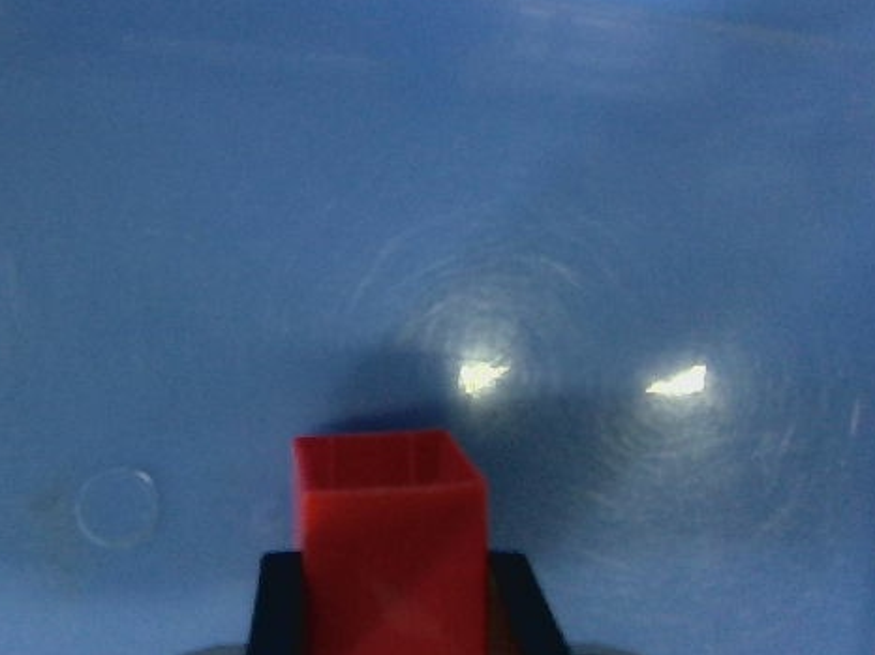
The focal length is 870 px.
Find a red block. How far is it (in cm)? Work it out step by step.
Pixel: (391, 503)
Edge pixels: (304, 570), (484, 562)
Size in the image = sqrt((484 - 304)^2 + (570 - 562)^2) = 180 px
Actual size: about 3.0 cm
Distance = focal length * actual size / size in the image = 870 * 3.0 / 180 = 14.5 cm
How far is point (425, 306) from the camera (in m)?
0.175
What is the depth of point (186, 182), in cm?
16.6
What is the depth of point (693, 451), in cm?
18.7
